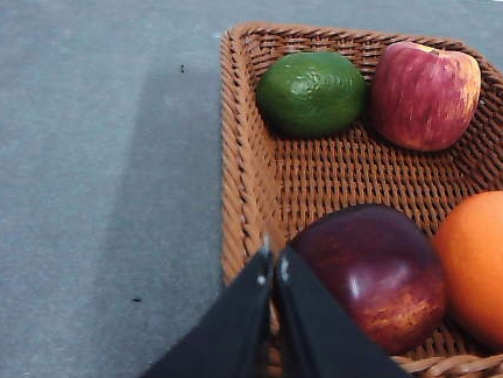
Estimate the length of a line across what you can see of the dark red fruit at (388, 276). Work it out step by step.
Actual size ≈ 5.7 cm
Edges: (335, 212), (432, 328)
Size in pixels = √((432 − 335)² + (328 − 212)²) = 151 px
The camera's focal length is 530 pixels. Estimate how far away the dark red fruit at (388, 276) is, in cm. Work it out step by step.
Depth = focal length × actual size / size in pixels = 530 × 5.7 / 151 = 20.0 cm
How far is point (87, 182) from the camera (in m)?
0.323
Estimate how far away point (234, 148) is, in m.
0.259
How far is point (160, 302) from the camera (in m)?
0.255
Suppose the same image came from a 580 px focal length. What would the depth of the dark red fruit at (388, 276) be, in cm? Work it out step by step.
Depth = focal length × actual size / size in pixels = 580 × 5.7 / 151 = 21.9 cm
